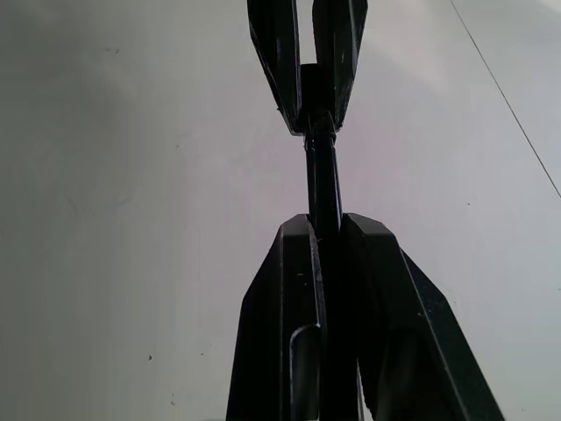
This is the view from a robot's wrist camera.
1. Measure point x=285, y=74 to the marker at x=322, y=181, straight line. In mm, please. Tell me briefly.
Roughly 33 mm.
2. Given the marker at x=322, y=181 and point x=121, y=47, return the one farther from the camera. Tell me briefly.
Point x=121, y=47 lies farther out.
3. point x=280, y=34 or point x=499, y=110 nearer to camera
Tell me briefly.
It looks like point x=280, y=34 is nearer.
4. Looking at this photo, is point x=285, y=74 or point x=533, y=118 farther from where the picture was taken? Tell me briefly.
Point x=533, y=118 sits farther back.
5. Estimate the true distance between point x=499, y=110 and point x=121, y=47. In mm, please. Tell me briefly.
That's roughly 292 mm.
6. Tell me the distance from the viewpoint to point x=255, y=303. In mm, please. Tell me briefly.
Somewhere near 66 mm.
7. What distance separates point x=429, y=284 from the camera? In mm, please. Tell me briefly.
Roughly 65 mm.
